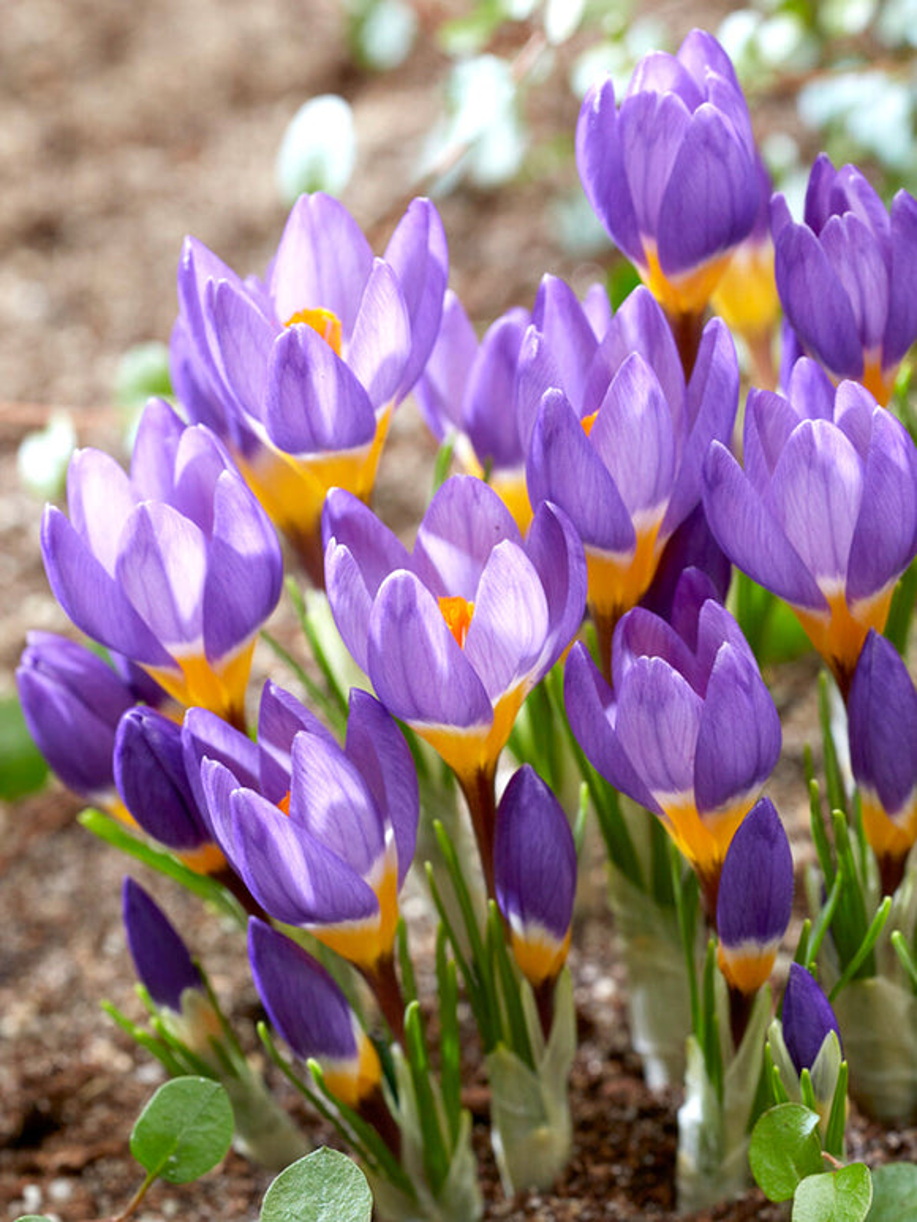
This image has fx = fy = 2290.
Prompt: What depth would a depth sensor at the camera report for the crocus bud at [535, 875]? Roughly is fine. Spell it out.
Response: Thirty-nine centimetres

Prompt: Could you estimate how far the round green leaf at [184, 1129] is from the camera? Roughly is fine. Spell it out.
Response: Forty-one centimetres

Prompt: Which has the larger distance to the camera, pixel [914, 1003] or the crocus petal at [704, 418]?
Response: Pixel [914, 1003]

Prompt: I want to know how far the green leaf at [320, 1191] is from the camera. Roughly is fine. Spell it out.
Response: Thirty-eight centimetres

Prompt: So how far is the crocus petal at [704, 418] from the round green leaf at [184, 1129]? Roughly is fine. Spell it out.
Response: Sixteen centimetres

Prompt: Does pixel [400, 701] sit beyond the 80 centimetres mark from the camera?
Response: Nope

